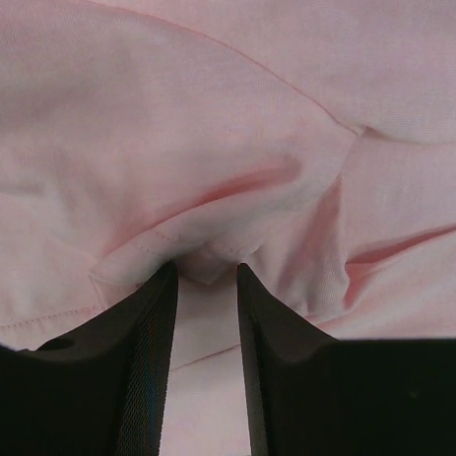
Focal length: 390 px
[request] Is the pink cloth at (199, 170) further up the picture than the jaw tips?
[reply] yes
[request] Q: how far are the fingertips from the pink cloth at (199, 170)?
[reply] 41 mm
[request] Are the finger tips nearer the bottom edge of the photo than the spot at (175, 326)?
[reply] no
